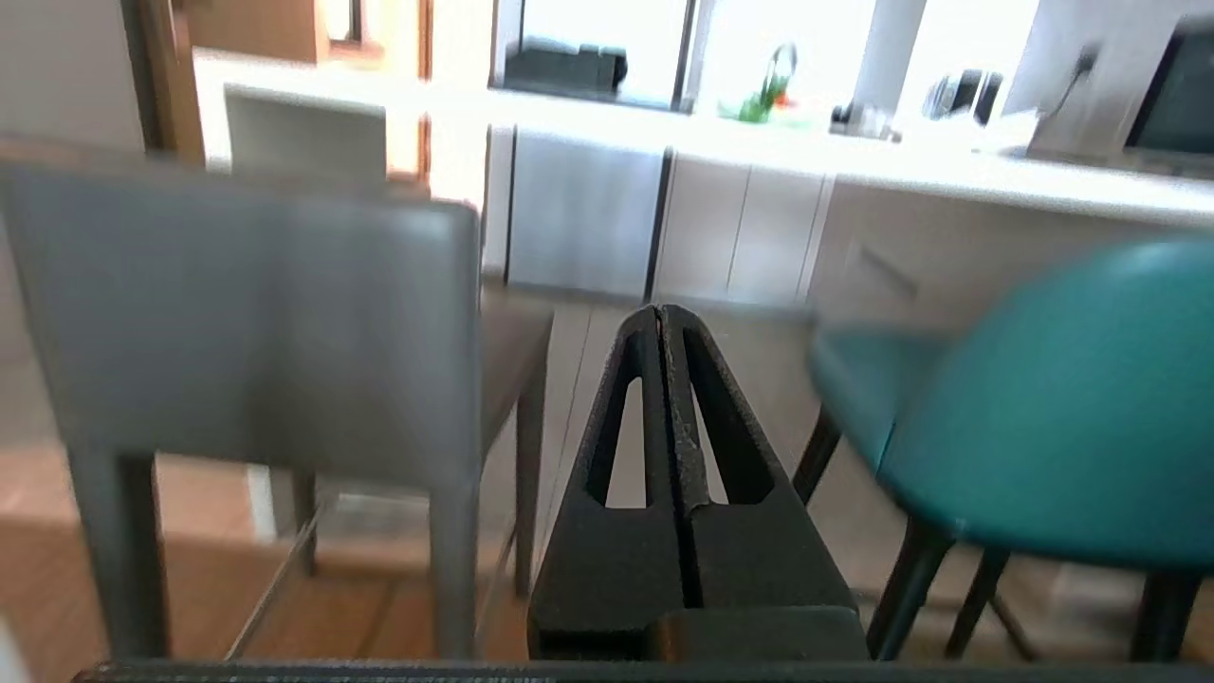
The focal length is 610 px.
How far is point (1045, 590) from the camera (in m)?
1.171
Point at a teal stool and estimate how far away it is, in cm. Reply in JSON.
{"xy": [1062, 407], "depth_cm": 47.7}
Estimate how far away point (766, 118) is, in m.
1.062
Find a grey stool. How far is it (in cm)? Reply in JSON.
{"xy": [247, 313], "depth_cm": 46.7}
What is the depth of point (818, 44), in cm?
282.3
